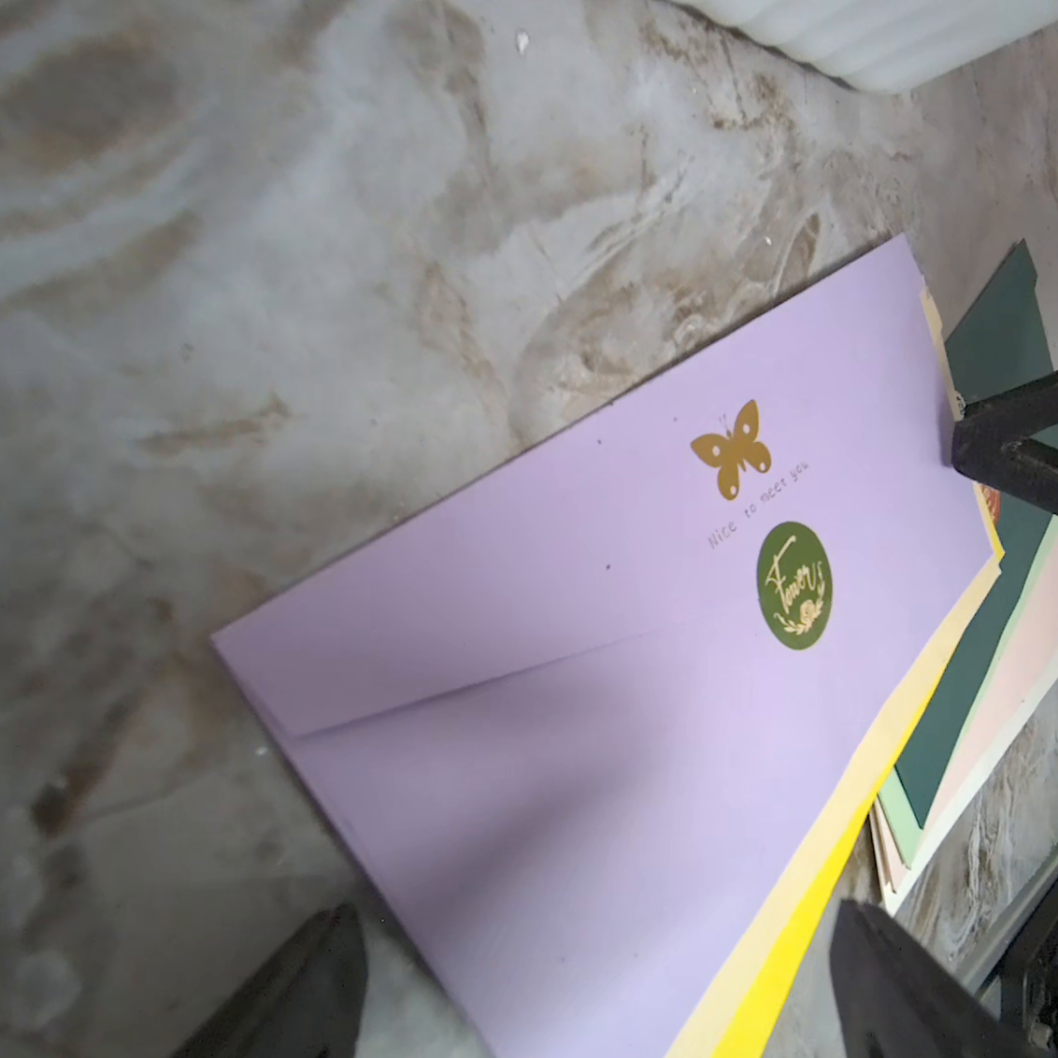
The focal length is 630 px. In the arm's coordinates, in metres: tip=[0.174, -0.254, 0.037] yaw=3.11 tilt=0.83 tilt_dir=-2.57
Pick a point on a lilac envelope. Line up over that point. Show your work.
Lilac envelope: at (556, 730)
Spot straight below the gripper: (504, 878)
Gap right in the picture ≈ 0.011 m
Gap up in the picture ≈ 0.023 m
Picture right, in the arm's axes = (cos(yaw), sin(yaw)) = (cos(3.11), sin(3.11)) = (-1.000, 0.032)
Picture up, in the arm's axes = (-sin(yaw), cos(yaw)) = (-0.032, -1.000)
Move = gap right × picture right + gap up × picture up = 0.011 × (-1.000, 0.032) + 0.023 × (-0.032, -1.000) = (-0.012, -0.023) m
Goal = tip + move = (0.174, -0.254) + (-0.012, -0.023) = (0.162, -0.277) m
Distance to move = √((-0.012)² + (-0.023)²) = 0.026 m
Already lined up (within 0.02 m)? 0.026 ≥ 0.02, so no
